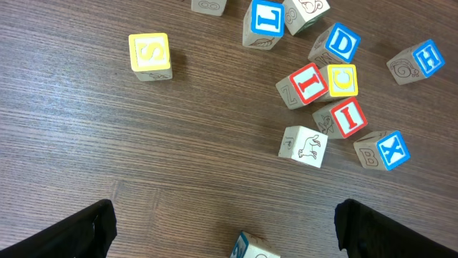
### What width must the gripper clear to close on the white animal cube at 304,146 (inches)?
Approximately 1.6 in.

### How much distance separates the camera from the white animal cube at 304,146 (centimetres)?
Approximately 20.0 cm.

